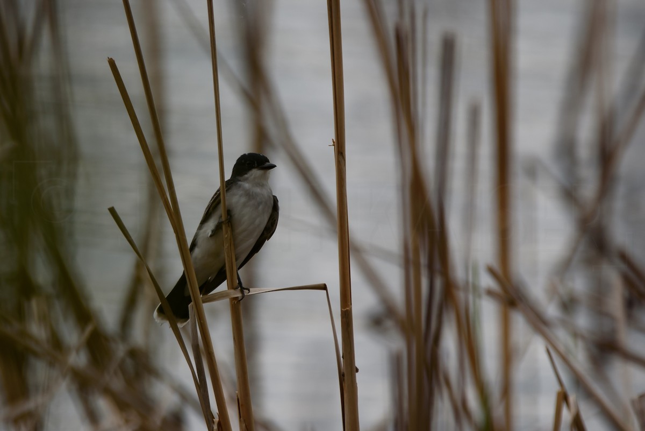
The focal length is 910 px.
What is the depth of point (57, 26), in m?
0.771
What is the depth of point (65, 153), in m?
0.643
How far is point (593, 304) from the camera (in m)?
0.948
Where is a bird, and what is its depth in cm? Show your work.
Location: (244, 229)
Opposite edges: (162, 322), (270, 162)
Size in pixels = √((270 − 162)² + (322 − 162)²) = 193 px
Real size ≈ 19.0 cm
Depth = focal length × real size / size in pixels = 910 × 19.0 / 193 = 89.6 cm
